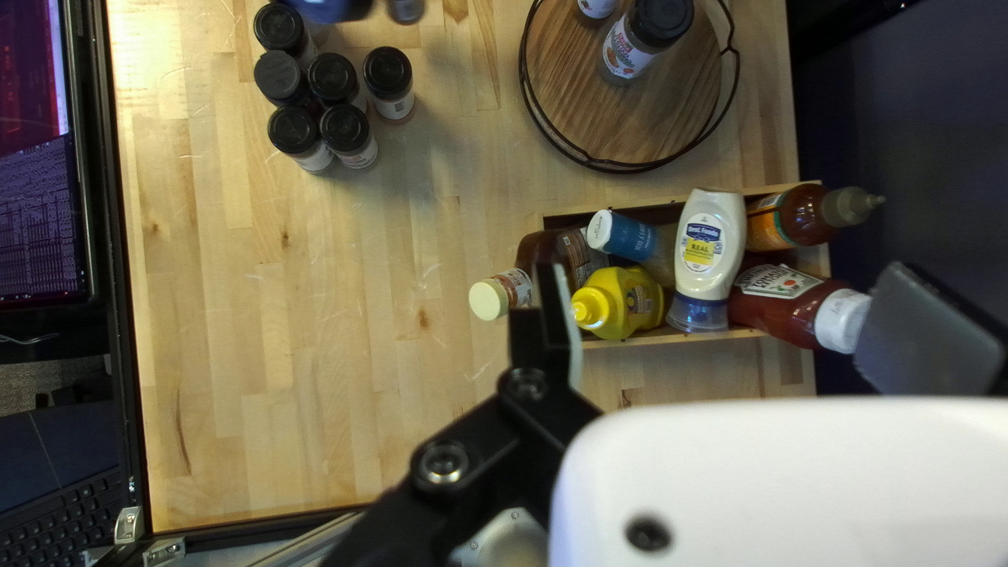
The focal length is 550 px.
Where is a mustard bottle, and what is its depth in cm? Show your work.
Location: (617, 306)
Edges: (604, 268), (630, 335)
Apparent size = sqrt((630 - 604)^2 + (335 - 268)^2) = 72 px
Actual size: about 7.1 cm
Depth = focal length * actual size / apparent size = 550 * 7.1 / 72 = 54.2 cm
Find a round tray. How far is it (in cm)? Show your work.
Location: (621, 128)
Edges: (522, 86), (736, 86)
Apparent size = 736 - 522 = 214 px
Actual size: about 25.1 cm
Depth = focal length * actual size / apparent size = 550 * 25.1 / 214 = 64.5 cm
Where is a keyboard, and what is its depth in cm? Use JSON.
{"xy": [61, 524], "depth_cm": 74.6}
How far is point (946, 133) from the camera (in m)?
0.656
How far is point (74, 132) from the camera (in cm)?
56.6
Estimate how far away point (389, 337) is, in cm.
61.5
